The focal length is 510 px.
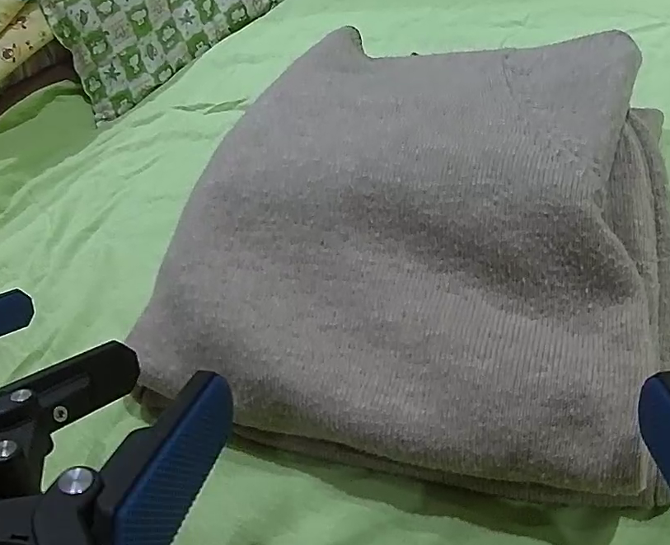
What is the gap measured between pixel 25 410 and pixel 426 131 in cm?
18.6

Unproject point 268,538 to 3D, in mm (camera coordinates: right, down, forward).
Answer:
(-29, 100, 173)

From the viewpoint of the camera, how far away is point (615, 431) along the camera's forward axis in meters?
0.125

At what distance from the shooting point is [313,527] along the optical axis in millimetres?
172

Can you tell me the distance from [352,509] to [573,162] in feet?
0.507

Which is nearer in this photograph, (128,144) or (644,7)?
(644,7)

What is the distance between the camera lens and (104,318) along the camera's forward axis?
12.18 inches

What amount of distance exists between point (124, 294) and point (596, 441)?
0.293 metres

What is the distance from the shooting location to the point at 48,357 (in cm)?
30.1

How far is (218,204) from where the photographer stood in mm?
234

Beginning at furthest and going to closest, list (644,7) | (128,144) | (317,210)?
(128,144), (644,7), (317,210)

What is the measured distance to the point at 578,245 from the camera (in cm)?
15.8

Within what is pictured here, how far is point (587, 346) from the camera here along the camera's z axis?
0.473ft

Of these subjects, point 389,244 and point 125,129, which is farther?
point 125,129

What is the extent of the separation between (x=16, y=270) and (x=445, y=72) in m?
0.399

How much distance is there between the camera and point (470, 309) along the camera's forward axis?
16.7 centimetres

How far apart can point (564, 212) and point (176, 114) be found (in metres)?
0.484

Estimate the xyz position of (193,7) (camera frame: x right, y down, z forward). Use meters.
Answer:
(-0.229, -0.385, 0.669)

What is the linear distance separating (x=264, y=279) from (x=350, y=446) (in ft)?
0.244

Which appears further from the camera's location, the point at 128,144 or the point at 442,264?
the point at 128,144

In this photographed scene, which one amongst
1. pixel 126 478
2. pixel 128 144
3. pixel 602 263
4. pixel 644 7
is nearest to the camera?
pixel 126 478

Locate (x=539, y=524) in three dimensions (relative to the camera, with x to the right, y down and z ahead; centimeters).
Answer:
(6.5, 8.7, 14.7)

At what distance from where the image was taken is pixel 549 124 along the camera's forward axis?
19.5cm
